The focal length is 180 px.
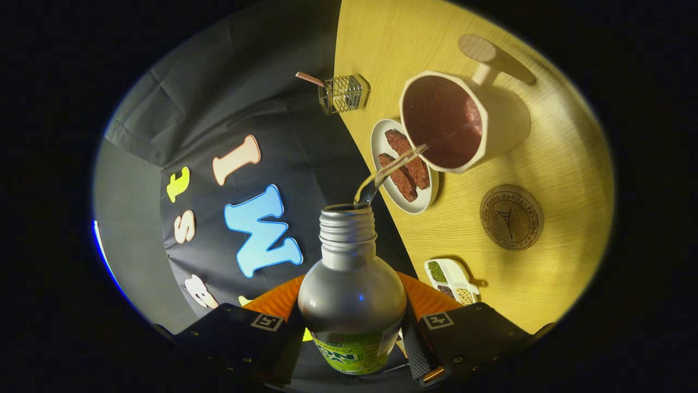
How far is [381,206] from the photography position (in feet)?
2.02

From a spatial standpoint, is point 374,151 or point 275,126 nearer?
point 374,151

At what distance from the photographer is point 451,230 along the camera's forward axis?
0.26 m

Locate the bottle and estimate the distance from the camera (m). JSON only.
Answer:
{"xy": [351, 297], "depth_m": 0.080}

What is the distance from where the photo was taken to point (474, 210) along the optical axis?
0.20m

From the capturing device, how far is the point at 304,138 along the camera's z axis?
0.68 meters

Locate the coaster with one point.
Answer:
[511,217]

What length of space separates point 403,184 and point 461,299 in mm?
305

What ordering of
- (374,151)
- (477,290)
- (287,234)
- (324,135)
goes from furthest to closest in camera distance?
1. (324,135)
2. (287,234)
3. (374,151)
4. (477,290)

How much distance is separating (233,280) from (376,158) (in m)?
0.75

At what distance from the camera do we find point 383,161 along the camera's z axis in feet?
1.22

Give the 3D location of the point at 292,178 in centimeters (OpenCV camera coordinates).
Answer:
(-22.9, -10.6, 64.1)

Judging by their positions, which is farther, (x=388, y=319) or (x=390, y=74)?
(x=390, y=74)

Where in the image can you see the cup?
(463, 123)

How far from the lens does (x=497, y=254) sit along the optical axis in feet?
0.56

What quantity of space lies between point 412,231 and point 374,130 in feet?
0.91

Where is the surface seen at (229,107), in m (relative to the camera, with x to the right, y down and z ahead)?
(-0.631, -0.563, 0.615)

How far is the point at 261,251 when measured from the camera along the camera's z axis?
579 mm

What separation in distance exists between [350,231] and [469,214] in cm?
19.8

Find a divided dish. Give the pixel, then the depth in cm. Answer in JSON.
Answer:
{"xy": [451, 279], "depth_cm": 28.4}

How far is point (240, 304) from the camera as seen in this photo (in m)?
0.52

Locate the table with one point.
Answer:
(556, 164)
